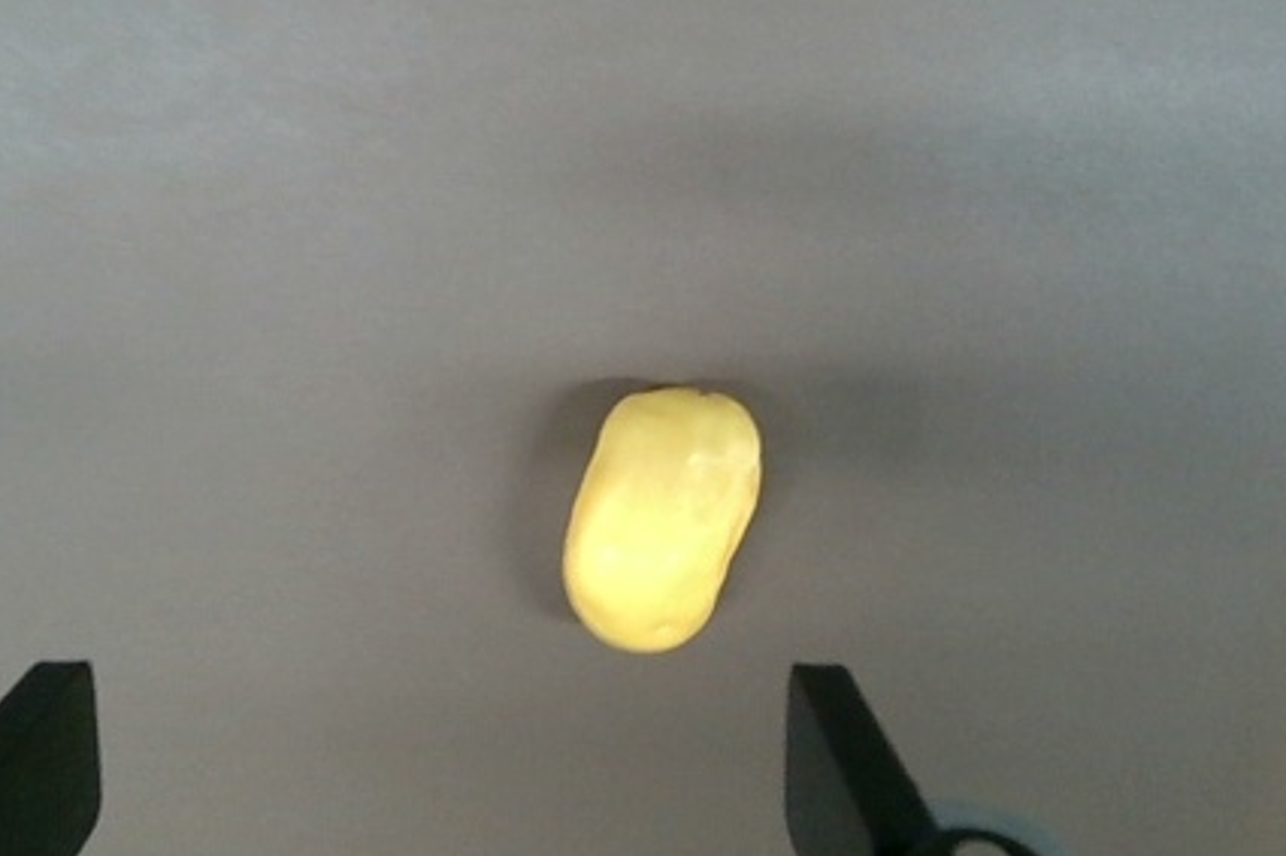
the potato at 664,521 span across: 5.6 centimetres
